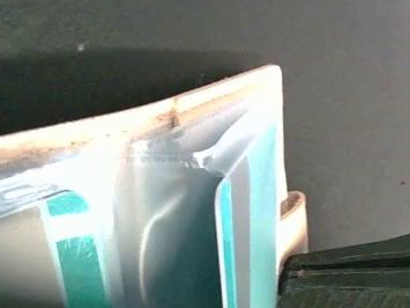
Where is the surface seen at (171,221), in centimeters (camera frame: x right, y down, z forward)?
(-0.7, 1.5, 10.1)

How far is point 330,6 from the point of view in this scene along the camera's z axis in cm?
16.9

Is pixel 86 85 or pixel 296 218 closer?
pixel 86 85

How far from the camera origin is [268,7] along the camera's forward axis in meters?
0.137

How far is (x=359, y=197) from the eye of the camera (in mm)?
201

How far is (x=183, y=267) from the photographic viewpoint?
0.342 feet

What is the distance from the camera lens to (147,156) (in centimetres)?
9.8

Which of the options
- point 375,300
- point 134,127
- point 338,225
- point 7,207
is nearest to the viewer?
point 7,207

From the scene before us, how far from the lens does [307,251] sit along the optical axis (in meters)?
0.153

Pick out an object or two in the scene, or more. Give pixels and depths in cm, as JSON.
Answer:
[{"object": "teal card", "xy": [227, 254], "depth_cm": 9.7}]

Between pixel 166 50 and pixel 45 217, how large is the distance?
47 millimetres

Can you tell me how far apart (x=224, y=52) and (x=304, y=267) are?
6.7 centimetres

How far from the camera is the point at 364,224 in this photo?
8.20 inches

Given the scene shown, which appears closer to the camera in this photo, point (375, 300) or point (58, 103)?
point (58, 103)

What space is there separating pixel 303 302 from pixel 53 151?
0.084m

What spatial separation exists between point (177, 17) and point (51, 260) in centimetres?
6.1

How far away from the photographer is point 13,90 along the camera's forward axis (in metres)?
0.079

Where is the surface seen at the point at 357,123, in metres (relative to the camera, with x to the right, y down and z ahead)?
(0.066, -0.013, 0.193)
